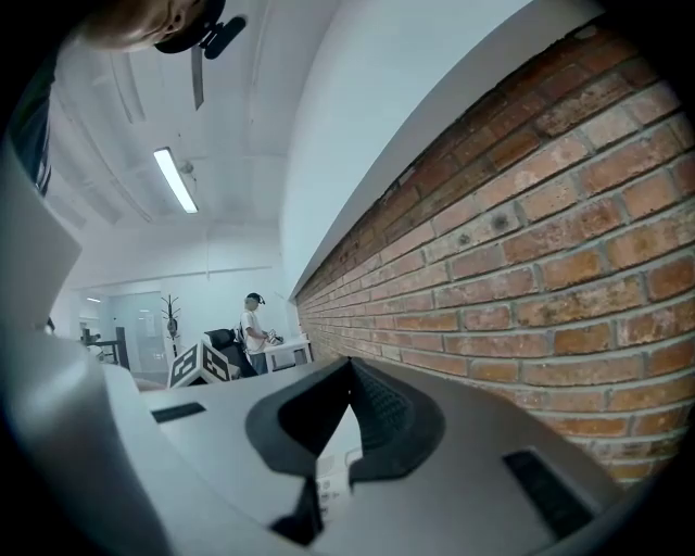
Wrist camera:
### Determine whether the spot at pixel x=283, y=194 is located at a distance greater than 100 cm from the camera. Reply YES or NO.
YES

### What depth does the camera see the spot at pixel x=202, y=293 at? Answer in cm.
240.8 cm

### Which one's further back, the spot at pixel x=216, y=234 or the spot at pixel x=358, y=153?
The spot at pixel x=216, y=234

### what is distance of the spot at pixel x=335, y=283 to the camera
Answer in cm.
104.1 cm

